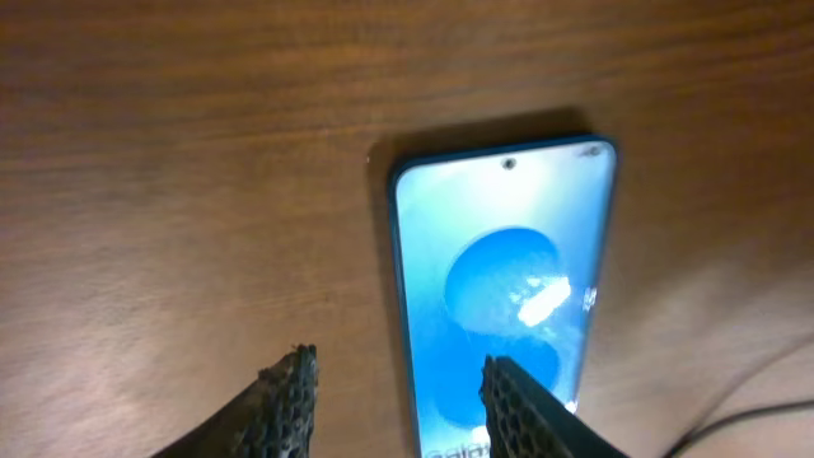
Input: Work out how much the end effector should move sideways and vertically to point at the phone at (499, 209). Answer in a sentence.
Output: The move is 28 millimetres right and 23 millimetres up.
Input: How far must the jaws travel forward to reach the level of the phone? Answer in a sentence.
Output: That'd be 43 millimetres.
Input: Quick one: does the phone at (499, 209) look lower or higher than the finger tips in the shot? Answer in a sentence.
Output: In the shot, the phone at (499, 209) appears higher than the finger tips.
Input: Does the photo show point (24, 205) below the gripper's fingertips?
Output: No.
